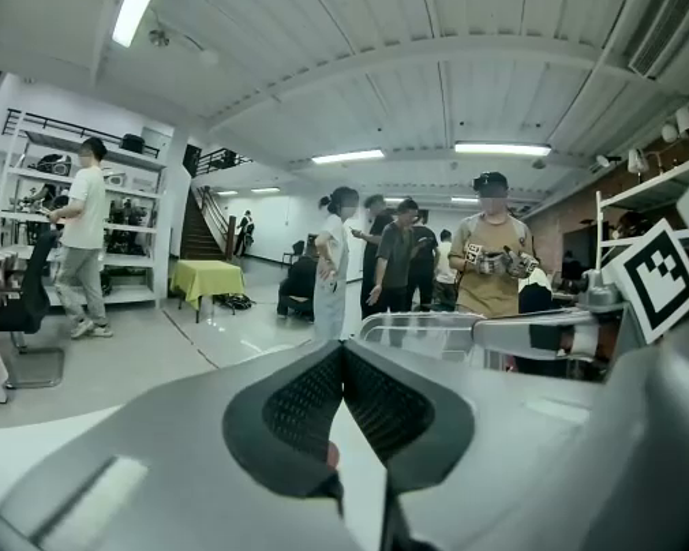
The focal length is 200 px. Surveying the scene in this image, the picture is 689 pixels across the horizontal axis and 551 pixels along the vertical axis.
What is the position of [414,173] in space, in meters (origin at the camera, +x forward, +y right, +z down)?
(4.183, 1.604, -2.291)

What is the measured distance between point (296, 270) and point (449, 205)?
4257mm

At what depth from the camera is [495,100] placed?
149.6 centimetres

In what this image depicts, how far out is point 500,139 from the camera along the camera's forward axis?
2216 mm

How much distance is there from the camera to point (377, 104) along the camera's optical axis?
2052 mm

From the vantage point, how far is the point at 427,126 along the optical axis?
2.341 metres

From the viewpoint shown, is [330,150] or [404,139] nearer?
[404,139]

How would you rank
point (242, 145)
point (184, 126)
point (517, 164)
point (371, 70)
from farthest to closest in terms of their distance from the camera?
point (242, 145), point (517, 164), point (184, 126), point (371, 70)

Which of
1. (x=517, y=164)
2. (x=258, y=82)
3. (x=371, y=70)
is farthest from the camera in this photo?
(x=517, y=164)

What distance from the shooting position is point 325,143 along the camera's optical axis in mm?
3324

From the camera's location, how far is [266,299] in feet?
12.011

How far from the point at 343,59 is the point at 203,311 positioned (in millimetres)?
3497

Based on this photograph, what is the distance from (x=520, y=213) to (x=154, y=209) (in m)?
8.025

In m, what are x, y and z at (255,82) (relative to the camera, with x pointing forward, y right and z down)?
(1.717, -1.100, -2.288)

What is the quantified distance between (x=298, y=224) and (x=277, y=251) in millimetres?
962

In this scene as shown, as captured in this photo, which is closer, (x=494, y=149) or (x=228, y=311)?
(x=494, y=149)

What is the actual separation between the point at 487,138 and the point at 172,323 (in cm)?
493.6

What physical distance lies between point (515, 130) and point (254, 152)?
4626 millimetres

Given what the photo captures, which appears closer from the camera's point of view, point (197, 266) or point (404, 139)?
point (197, 266)

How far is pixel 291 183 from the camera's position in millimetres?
5143

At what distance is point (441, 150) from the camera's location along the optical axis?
9.671ft

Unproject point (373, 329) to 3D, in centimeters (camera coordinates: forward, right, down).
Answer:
(24.8, 3.4, 6.6)

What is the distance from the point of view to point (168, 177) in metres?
2.214
